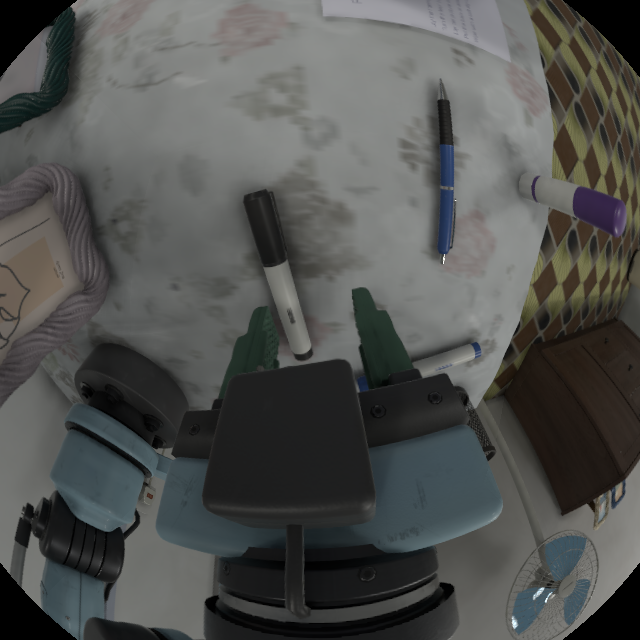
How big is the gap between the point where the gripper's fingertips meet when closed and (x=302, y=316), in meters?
0.03

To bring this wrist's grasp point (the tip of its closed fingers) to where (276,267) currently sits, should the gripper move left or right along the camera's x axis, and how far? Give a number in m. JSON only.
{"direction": "left", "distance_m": 0.024}

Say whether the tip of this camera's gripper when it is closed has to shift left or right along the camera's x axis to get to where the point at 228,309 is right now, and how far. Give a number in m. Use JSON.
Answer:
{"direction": "left", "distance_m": 0.071}

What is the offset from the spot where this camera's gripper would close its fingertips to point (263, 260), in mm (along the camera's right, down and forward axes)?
(-32, -35, -8)

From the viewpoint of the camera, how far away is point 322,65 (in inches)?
3.57

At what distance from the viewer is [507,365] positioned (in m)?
0.91

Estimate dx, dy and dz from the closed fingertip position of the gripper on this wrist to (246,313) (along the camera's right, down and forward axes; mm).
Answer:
(-56, -2, 34)

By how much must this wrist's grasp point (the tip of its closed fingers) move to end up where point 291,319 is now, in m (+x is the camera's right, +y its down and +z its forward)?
(-0.016, 0.003, 0.018)

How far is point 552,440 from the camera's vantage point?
0.64 m

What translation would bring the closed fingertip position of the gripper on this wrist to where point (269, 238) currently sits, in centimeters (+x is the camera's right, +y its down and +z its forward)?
(-2.7, -4.7, -1.8)

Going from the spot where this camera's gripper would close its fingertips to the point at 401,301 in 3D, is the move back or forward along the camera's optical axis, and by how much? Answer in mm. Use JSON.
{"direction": "forward", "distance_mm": 36}

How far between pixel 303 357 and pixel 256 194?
0.13 metres

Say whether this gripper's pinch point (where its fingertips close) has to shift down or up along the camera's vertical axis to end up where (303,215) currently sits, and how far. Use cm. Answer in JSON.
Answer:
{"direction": "up", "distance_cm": 6.7}

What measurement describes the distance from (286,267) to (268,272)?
0.49 inches

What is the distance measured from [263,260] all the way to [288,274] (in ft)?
0.07

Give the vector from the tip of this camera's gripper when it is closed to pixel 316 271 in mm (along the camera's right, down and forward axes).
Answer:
(2, -32, 18)

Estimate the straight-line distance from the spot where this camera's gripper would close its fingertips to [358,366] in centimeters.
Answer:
10.0

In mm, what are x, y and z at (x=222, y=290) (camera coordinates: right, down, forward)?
(-77, -23, 179)

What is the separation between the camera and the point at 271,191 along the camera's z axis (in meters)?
0.13

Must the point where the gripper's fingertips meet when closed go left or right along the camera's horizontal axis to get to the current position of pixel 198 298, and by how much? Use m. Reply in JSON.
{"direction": "left", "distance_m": 0.096}
